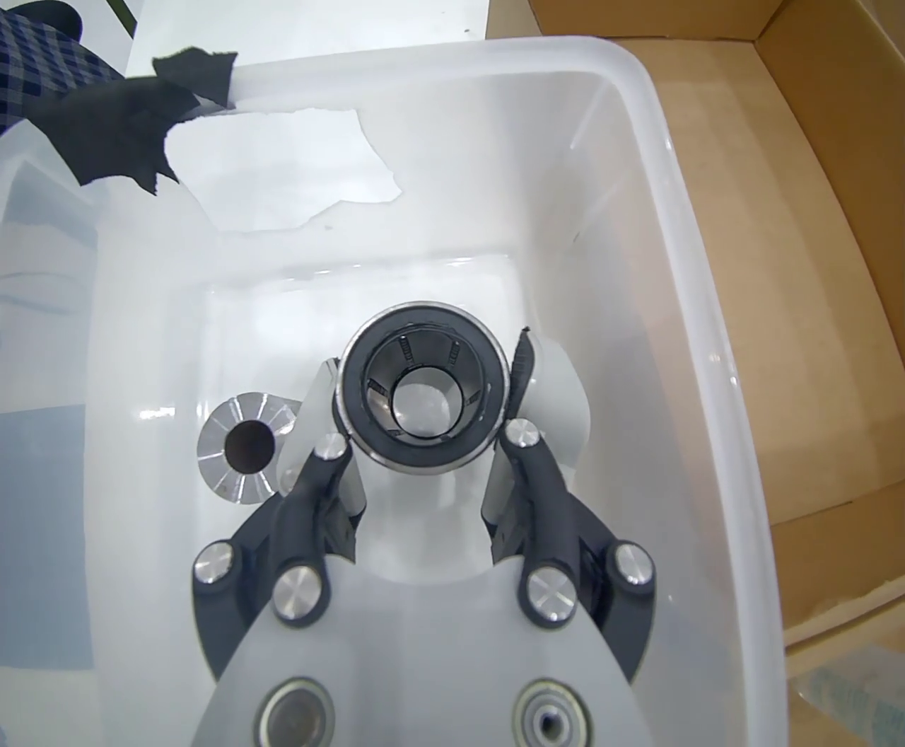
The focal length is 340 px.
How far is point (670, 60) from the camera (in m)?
0.206
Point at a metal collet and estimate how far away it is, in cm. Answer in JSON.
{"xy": [213, 425], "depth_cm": 11.7}
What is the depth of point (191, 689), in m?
0.141
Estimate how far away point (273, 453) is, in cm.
11.6
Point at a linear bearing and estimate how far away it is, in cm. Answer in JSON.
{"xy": [357, 397], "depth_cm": 10.0}
